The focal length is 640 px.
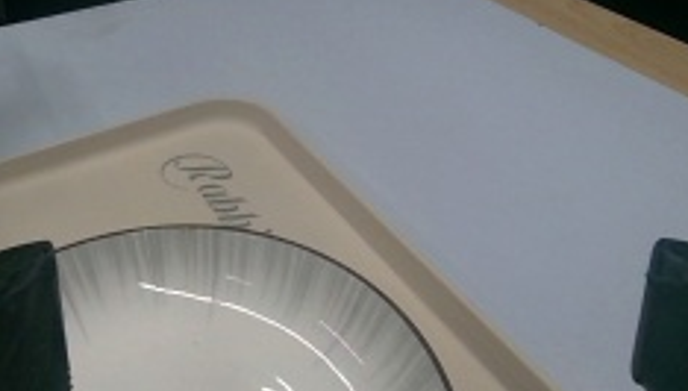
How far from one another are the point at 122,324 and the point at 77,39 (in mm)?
276

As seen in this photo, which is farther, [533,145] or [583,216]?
[533,145]

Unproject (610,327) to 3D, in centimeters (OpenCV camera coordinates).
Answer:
(10.2, 5.2, 25.5)

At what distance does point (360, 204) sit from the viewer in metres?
0.286

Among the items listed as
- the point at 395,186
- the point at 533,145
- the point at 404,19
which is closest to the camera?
the point at 395,186

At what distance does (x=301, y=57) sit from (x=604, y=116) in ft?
0.610

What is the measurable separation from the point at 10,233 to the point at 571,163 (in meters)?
0.278

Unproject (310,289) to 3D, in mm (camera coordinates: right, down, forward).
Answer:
(-13, 35, 233)

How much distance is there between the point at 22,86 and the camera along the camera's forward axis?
0.388 meters

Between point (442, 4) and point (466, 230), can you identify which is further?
point (442, 4)

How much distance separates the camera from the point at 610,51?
47.4cm

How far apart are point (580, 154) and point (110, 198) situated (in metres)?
0.241

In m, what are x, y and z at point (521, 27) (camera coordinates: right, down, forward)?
(0.121, -0.115, 0.459)

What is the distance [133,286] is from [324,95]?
0.190 metres

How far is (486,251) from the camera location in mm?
285

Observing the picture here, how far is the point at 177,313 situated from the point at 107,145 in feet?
0.432

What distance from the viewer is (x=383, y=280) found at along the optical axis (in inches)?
10.45

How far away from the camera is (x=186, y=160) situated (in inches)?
12.96

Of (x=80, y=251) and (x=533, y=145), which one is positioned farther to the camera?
(x=533, y=145)

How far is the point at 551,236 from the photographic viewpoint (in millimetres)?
295

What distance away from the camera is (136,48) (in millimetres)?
428

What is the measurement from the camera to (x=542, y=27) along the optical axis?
1.506 ft

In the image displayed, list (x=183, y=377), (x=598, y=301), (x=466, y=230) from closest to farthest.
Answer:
(x=183, y=377)
(x=598, y=301)
(x=466, y=230)
